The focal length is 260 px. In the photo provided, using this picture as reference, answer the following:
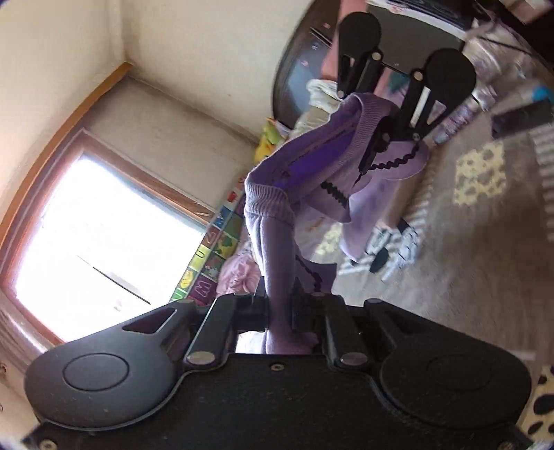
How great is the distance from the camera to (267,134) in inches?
68.81

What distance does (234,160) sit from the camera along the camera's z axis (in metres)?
2.075

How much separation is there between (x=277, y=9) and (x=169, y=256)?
1812 millimetres

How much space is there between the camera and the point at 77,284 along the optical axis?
4.962 ft

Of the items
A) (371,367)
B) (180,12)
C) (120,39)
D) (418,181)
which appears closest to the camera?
(371,367)

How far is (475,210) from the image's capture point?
366mm

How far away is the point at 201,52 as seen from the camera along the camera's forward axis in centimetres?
145.7

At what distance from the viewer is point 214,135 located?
2066 mm

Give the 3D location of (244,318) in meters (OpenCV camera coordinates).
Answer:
(-0.013, 0.039, 0.098)

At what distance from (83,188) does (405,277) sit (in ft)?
7.430

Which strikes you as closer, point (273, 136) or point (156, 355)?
point (156, 355)

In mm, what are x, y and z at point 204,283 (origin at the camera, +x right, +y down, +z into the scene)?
(-530, 434, 1763)

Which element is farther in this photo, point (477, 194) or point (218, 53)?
point (218, 53)

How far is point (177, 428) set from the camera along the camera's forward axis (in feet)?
0.125

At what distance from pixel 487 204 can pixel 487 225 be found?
4.5 centimetres

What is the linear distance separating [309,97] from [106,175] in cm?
168.8

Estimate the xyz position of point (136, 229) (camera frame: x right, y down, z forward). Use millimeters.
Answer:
(-1106, 54, 1797)

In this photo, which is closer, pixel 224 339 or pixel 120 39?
pixel 224 339

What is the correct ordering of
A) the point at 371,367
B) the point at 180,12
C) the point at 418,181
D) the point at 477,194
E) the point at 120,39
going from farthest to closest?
the point at 120,39 → the point at 180,12 → the point at 418,181 → the point at 477,194 → the point at 371,367

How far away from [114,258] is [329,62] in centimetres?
193.5

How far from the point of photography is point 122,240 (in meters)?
1.734

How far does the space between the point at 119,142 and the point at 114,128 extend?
0.550 feet

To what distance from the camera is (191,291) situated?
170.9cm
